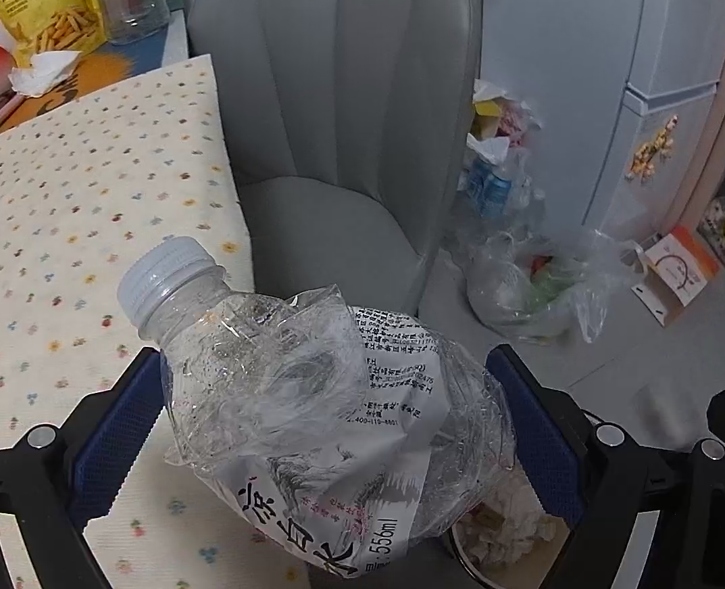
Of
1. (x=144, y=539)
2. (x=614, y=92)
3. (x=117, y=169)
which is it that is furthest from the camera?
(x=614, y=92)

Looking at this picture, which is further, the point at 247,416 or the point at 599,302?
the point at 599,302

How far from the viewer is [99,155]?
0.959 feet

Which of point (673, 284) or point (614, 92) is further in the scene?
point (673, 284)

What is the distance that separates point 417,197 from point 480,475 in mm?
515

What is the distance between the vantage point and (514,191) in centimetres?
89.9

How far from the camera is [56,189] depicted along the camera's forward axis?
0.27m

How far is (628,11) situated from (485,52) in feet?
1.67

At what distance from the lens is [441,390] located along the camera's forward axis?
0.10 meters

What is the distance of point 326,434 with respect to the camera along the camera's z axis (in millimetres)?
90

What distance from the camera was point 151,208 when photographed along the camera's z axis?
0.804 feet

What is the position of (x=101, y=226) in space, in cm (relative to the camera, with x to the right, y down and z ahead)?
(-17.5, -4.1, 23.8)

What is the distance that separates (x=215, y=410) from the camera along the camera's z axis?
9.5 centimetres

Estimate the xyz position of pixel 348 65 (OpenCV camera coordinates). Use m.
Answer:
(-0.016, -0.340, 0.554)

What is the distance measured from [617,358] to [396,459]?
1088 mm

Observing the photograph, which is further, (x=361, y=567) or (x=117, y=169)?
(x=117, y=169)

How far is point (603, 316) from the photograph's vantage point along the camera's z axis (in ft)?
2.52

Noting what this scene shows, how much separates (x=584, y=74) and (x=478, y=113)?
314 mm

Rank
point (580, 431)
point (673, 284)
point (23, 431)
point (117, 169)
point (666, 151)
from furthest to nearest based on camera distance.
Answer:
point (673, 284) → point (666, 151) → point (117, 169) → point (23, 431) → point (580, 431)

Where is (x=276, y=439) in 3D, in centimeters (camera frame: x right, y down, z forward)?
(-1.9, 3.3, 8.9)

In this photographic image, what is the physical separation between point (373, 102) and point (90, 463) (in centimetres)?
59.7

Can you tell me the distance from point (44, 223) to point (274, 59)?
1.590 ft

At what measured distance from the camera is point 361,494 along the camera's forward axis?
0.09 m
